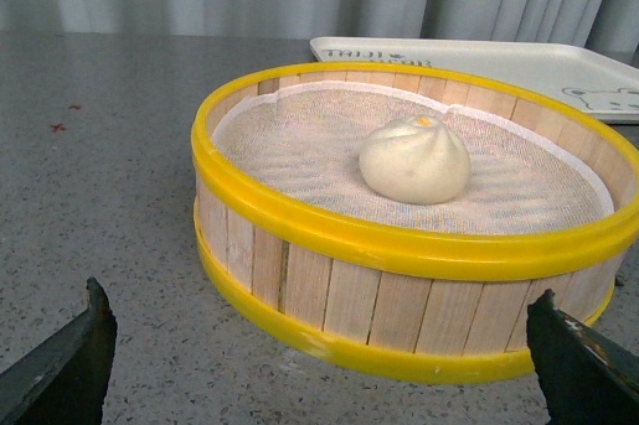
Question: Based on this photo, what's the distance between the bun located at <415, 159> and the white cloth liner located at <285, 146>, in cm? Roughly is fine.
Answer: Estimated: 9 centimeters.

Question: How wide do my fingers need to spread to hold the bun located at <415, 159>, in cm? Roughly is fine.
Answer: Best guess: 6 centimeters.

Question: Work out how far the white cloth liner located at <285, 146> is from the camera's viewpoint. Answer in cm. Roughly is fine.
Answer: Looks like 31 centimeters.

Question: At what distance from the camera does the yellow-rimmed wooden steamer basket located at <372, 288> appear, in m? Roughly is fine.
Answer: About 0.18 meters.

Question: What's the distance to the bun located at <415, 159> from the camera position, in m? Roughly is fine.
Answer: The camera is 0.25 meters from the bun located at <415, 159>.

